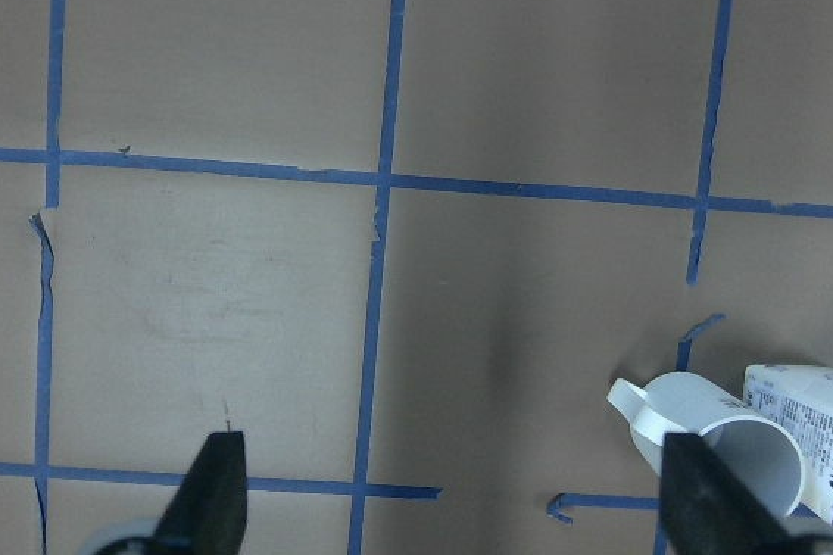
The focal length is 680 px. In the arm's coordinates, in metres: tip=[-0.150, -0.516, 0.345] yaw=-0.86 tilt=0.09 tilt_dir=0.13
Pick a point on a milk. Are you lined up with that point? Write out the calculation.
Milk: pixel (810, 423)
Going straight down, the gripper lands at: (393, 263)
Error right in the image ≈ 0.274 m
Error up in the image ≈ -0.106 m
Image right, in the arm's axes = (cos(yaw), sin(yaw)) = (cos(-0.86), sin(-0.86)) = (0.652, -0.758)
Image up, in the arm's axes = (-sin(yaw), cos(yaw)) = (0.758, 0.652)
Move = error right × image right + error up × image up = 0.274 × (0.652, -0.758) + (-0.106) × (0.758, 0.652) = (0.098, -0.277) m
New position = tip + move = (-0.150, -0.516) + (0.098, -0.277) = (-0.052, -0.793) m
Distance to move = √(0.098² + (-0.277)²) = 0.294 m
Lined up (within 0.02 m)? 0.294 ≥ 0.02, so no
